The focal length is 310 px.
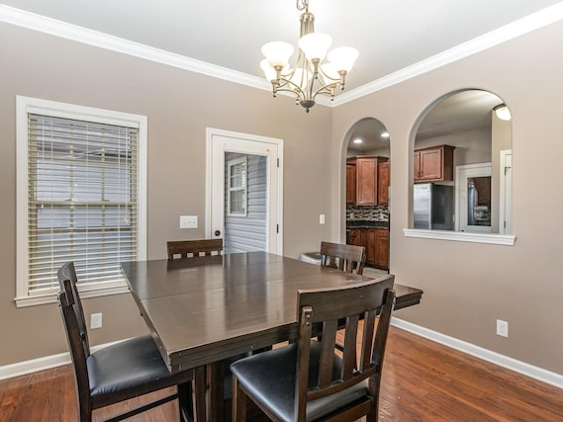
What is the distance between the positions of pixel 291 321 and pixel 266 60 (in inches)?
61.0

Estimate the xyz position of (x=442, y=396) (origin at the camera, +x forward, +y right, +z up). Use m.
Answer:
(2.07, 1.09, -1.26)

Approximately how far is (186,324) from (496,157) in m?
4.66

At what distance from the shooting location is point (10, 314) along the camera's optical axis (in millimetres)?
2418

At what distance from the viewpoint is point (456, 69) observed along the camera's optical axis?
2771mm

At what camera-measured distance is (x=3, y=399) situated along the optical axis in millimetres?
2140

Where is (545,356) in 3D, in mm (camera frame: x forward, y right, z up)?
(2225, 1946, -1071)

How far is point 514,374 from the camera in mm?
2328

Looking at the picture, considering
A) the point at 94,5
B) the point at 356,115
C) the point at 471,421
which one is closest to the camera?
the point at 471,421

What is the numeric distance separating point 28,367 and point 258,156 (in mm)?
2687

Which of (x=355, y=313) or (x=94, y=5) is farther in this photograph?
(x=94, y=5)

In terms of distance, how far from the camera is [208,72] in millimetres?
3203

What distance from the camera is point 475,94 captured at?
376 centimetres

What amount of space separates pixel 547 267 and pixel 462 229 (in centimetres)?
381

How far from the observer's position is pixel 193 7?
2282 millimetres

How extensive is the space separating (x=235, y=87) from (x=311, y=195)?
1.52 m

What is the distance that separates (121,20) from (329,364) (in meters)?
2.80

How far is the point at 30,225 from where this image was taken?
248 cm

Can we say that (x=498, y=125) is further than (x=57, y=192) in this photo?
Yes

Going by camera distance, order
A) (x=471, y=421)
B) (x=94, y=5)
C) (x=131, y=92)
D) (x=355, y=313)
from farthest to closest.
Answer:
(x=131, y=92) > (x=94, y=5) > (x=471, y=421) > (x=355, y=313)

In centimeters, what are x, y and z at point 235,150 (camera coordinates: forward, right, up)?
(339, -48, 65)

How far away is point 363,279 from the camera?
180 centimetres
